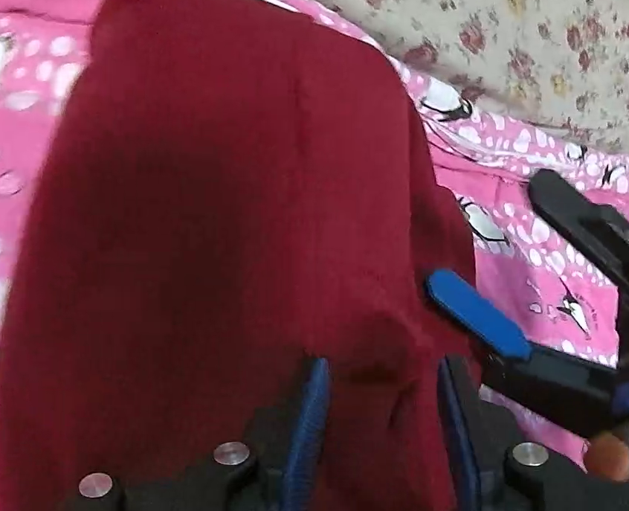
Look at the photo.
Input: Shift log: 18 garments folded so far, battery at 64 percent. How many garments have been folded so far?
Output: 18 garments
Input: For the spot at 280,245 and the spot at 46,114, which is farther from the camera? Answer in a sentence.
Output: The spot at 46,114 is deeper.
Input: Which object, the spot at 110,132 or the spot at 582,336, has more distance to the camera? Tell me briefly.
Output: The spot at 582,336, by depth.
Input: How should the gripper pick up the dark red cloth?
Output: Pinch a fold of the cloth gently and lift it slowly so it doesn't snag or drag the fabric underneath.
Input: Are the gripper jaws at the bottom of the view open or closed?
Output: They are open.
Input: Of the spot at 479,38 and the spot at 112,176, which has the smaller depth? Answer in a sentence.
Output: It's the spot at 112,176.
Input: Let me know the depth of the dark red garment at 223,227. Use metres. Tell me briefly.
Output: Somewhere near 0.165 m.
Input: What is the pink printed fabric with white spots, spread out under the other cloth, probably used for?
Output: Probably covering a bed
